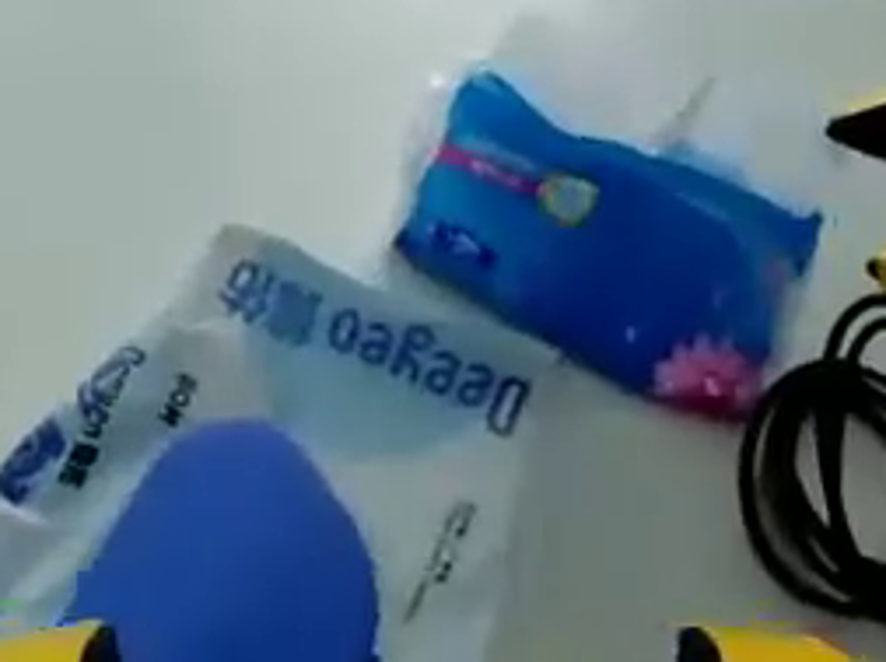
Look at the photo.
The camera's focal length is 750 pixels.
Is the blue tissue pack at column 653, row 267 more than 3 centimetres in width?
yes
